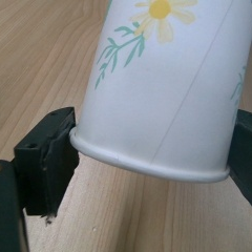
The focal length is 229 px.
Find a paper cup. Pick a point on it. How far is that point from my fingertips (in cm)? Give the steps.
Where the fingertips would meet: at (155, 130), depth ≈ 11.2 cm
Paper cup: at (165, 94), depth ≈ 6.6 cm
Forward = object depth - fingertip depth = 6.6 - 11.2 = -4.6 cm
Right of the fingertips ≈ -0.1 cm
Down from the fingertips ≈ -1.1 cm
Distance = √(forward² + right² + down²) = √((-4.6)² + (-0.1)² + (-1.1)²) = 4.7 cm
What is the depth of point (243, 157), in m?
0.08
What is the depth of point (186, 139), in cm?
6.8
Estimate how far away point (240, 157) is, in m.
0.08
